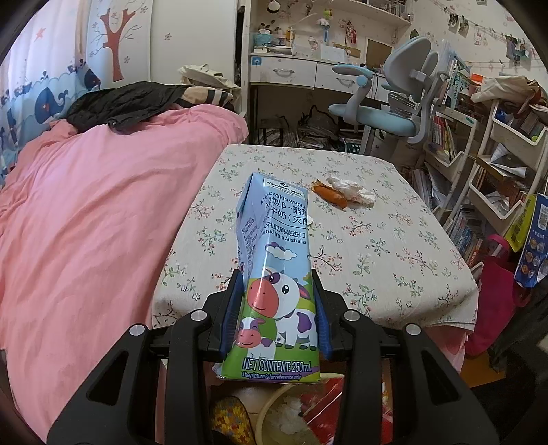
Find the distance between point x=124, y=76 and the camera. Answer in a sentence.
Measured from the camera, point x=124, y=76 is 915 millimeters away.
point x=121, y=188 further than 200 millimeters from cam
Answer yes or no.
yes
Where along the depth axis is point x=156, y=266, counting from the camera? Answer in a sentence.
In this image, the depth of point x=156, y=266 is roughly 232 millimeters.
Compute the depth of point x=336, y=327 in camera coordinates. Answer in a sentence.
The z-distance from the camera to point x=336, y=327 is 72 millimeters.
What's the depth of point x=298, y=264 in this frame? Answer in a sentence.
The camera is separated from point x=298, y=264 by 99 millimeters.
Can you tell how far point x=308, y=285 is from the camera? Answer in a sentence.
Seen from the camera, point x=308, y=285 lies at a depth of 93 millimeters.
